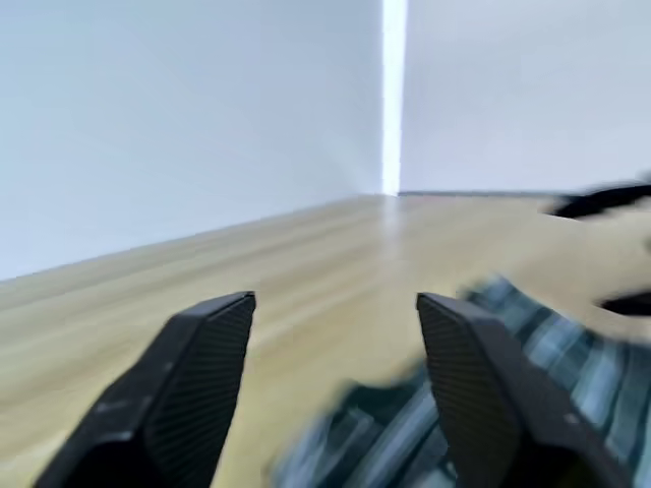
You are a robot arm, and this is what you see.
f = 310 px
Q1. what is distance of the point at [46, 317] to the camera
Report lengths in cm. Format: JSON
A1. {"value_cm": 36.3}

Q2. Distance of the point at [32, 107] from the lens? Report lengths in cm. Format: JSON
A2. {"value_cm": 42.3}

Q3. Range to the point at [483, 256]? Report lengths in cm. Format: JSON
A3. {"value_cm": 40.2}

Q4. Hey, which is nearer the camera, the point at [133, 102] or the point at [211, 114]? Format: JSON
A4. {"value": "point at [133, 102]"}

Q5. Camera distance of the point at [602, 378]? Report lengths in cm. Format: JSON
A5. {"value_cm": 19.5}

